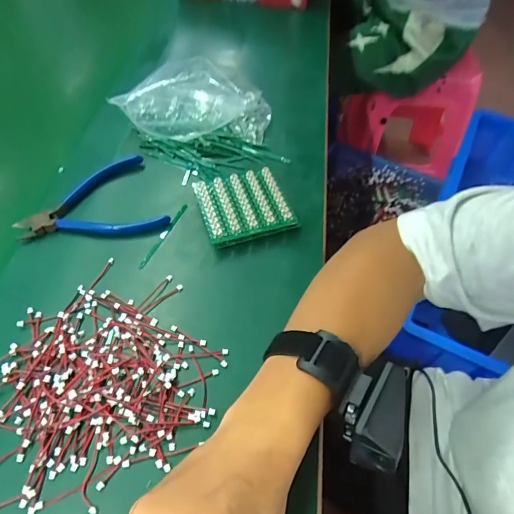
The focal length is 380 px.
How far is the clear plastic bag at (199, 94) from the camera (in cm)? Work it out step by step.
Edge pixels: (107, 101), (270, 107)
Physical size ≈ 19.8 cm
Size in the image = √((270 − 107)² + (107 − 101)²) = 163 px
Distance from the camera = focal length × physical size ÷ size in the image = 380 × 19.8 ÷ 163 = 46.2 cm
